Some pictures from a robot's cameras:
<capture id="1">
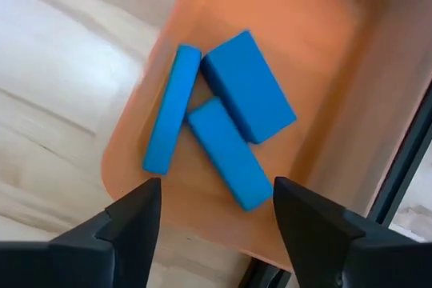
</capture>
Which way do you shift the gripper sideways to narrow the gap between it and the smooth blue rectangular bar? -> left
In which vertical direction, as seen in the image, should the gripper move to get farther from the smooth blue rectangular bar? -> down
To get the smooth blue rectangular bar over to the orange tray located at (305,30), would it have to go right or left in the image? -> right
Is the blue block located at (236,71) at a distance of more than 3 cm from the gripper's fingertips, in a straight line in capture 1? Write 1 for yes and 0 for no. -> 1
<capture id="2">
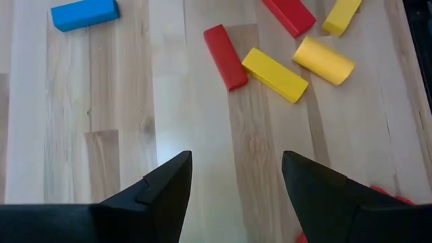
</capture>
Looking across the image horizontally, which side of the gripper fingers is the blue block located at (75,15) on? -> left
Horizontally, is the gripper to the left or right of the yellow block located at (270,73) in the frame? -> left
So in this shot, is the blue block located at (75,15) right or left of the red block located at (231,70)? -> left
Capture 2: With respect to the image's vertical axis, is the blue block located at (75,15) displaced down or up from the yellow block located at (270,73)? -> up
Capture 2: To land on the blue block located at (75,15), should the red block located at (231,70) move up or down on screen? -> up
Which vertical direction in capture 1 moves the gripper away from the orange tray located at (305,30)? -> down
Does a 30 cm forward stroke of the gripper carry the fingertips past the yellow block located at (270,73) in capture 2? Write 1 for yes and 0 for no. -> 1
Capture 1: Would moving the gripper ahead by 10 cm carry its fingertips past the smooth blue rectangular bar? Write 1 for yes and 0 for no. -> 1
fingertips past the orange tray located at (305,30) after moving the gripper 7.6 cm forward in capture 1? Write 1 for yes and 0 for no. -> 0
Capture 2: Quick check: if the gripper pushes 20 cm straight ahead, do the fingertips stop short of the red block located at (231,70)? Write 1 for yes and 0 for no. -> 0
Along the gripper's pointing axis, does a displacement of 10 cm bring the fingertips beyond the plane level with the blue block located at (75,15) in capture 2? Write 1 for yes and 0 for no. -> 0
